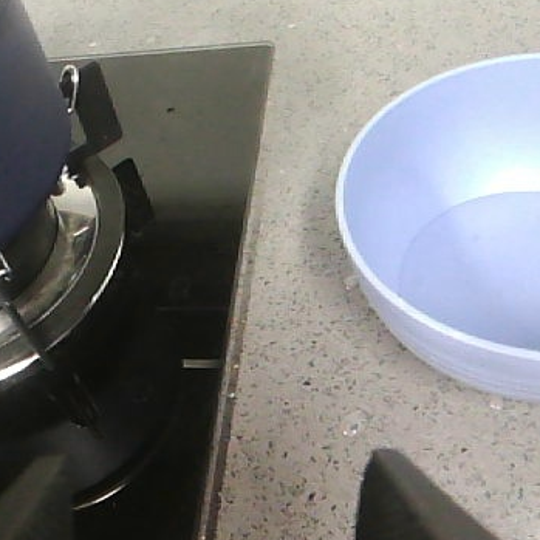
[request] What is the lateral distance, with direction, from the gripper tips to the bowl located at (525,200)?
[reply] 138 mm right, approximately.
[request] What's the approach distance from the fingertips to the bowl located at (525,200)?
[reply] About 236 mm, forward only.
